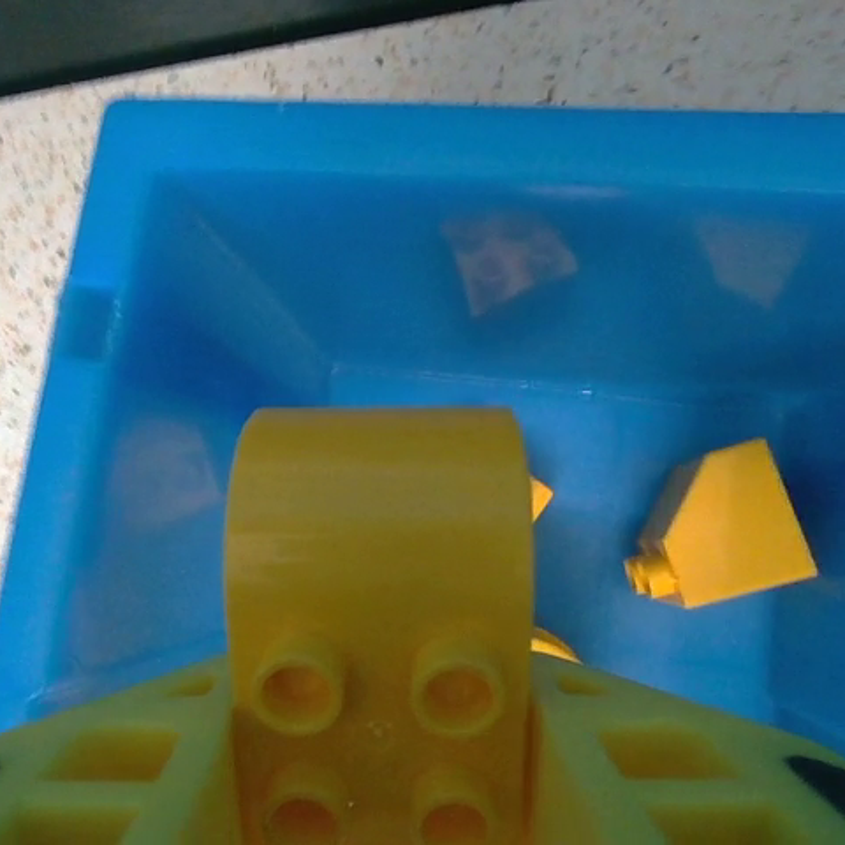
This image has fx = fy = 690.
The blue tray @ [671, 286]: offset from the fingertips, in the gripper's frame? Right by 4.9 cm, up by 4.2 cm, forward by 4.8 cm.
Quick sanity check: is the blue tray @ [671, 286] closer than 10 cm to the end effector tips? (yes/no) Yes.
